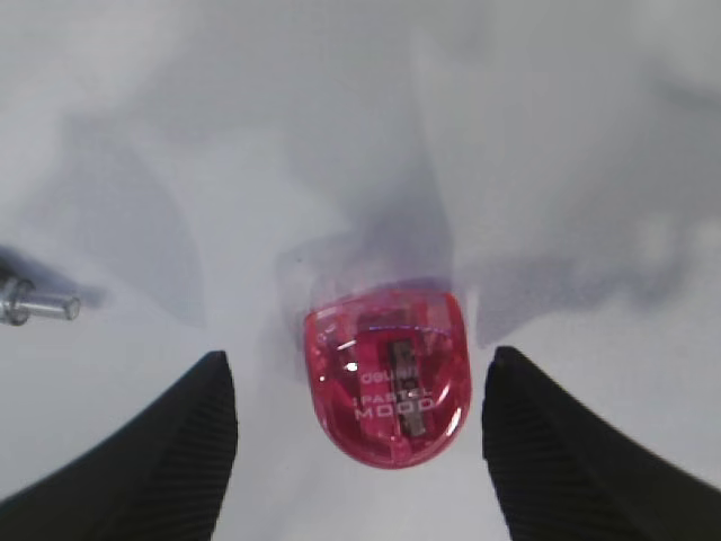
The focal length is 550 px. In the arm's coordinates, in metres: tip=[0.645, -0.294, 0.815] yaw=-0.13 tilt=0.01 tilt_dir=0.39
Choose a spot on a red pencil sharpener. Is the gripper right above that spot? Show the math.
Red pencil sharpener: pixel (386, 378)
Going straight down, the gripper lands at: (357, 361)
Error right in the image: about 0.006 m
Error up in the image: about -0.003 m
Image right, in the arm's axes = (cos(yaw), sin(yaw)) = (cos(-0.13), sin(-0.13)) = (0.992, -0.130)
Image up, in the arm's axes = (-sin(yaw), cos(yaw)) = (0.130, 0.992)
Move = error right * image right + error up * image up = 0.006 * (0.992, -0.130) + (-0.003) * (0.130, 0.992) = (0.006, -0.004) m
Target = tip + move = (0.645, -0.294) + (0.006, -0.004) = (0.651, -0.298) m
Length of the move = sqrt(0.006^2 + (-0.004)^2) = 0.007 m
Lined up (within 0.02 m)? 0.007 < 0.02, so yes
